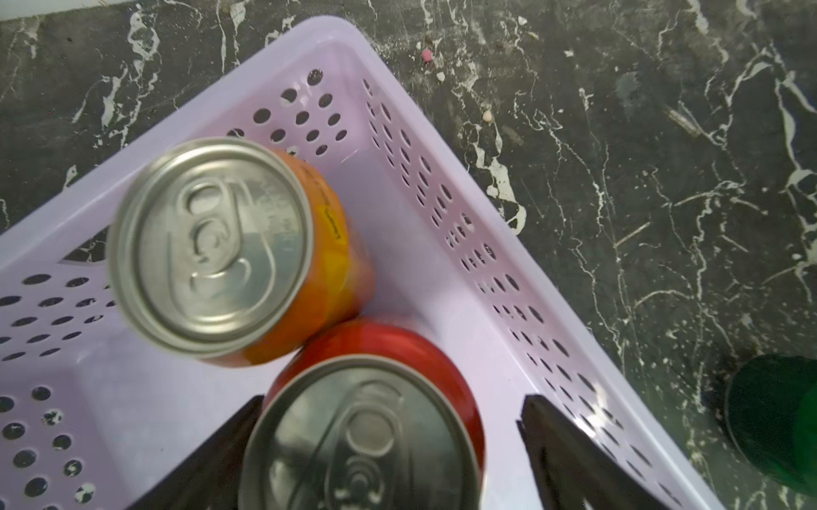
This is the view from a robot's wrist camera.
[request] To guide a person at the camera from the gold-lidded can at (239, 266) to the red can at (367, 436), do I say go right or left? Return JSON.
[reply] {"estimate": "right"}
[request] Which is nearer the left edge of the frame, the red can at (367, 436) or the gold-lidded can at (239, 266)? Return JSON.
[reply] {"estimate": "the gold-lidded can"}
